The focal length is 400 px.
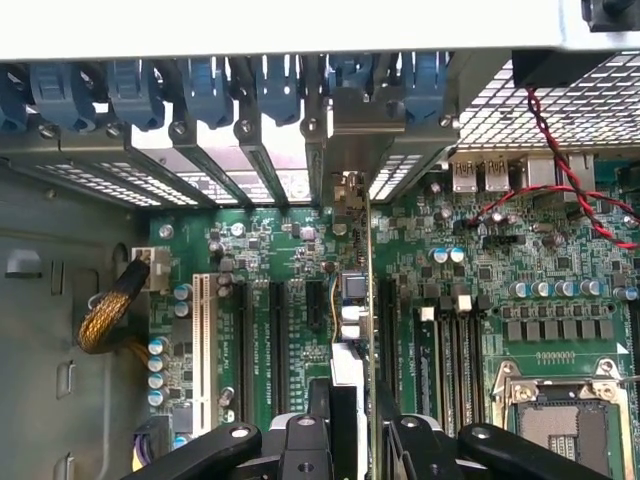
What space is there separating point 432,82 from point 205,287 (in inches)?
6.14

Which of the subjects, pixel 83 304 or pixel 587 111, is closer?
pixel 587 111

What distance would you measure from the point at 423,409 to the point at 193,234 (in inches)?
6.45

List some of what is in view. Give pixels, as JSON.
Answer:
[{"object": "gpu", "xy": [366, 290]}]

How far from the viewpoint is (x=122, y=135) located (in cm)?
12.0

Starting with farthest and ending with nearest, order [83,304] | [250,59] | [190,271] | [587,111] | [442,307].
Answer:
[190,271] > [442,307] > [83,304] > [587,111] > [250,59]

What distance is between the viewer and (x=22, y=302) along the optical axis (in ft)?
0.461

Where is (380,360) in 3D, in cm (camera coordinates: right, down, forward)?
(3.4, 6.5, 22.0)

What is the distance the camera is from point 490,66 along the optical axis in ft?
0.381

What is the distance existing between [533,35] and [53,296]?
7.14 inches

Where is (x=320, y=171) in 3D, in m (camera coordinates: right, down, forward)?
(0.001, -0.029, 0.155)

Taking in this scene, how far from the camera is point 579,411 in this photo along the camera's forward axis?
0.217m

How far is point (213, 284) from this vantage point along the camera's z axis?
216mm

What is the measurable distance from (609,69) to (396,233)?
12.6cm

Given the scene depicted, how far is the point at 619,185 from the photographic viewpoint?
0.227m

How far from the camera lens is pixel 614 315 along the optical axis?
0.223 metres

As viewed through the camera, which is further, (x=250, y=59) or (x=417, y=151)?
(x=417, y=151)

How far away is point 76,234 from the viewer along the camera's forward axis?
0.566 feet
